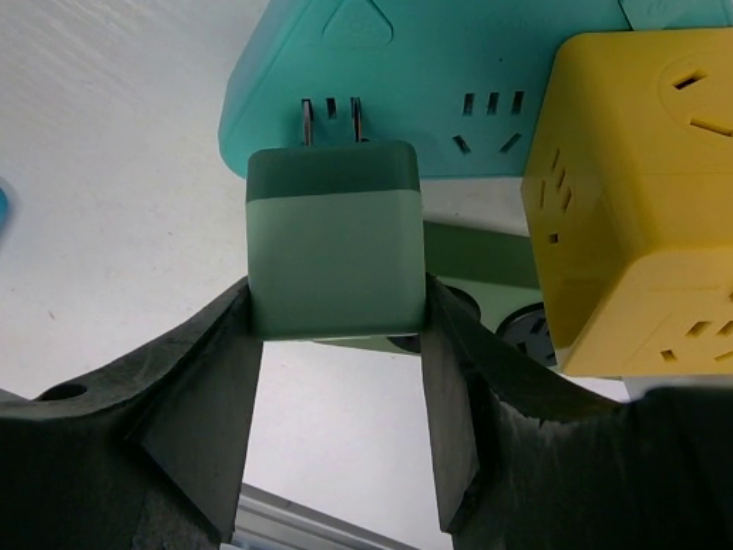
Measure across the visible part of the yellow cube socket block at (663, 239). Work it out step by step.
Physical span ≈ 7.5 cm
Opposite edges: (663, 32), (663, 374)
Span in the image = 374 - 32 = 342 px
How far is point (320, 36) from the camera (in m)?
0.131
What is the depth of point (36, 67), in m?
0.175
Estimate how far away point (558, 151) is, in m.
0.130
